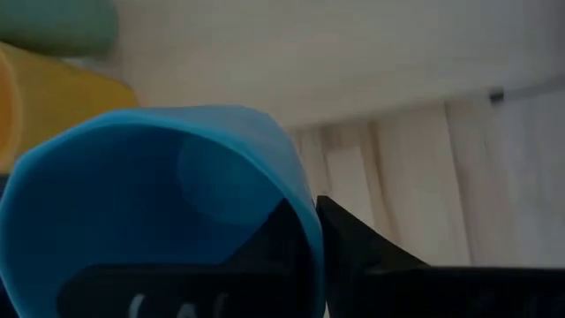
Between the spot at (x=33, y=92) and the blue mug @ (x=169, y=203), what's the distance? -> 117 mm
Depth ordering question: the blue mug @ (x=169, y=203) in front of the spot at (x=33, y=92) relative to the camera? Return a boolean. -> true
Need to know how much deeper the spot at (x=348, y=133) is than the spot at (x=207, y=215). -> 120 mm
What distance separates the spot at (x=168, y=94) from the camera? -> 248 mm
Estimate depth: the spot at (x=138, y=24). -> 254 mm
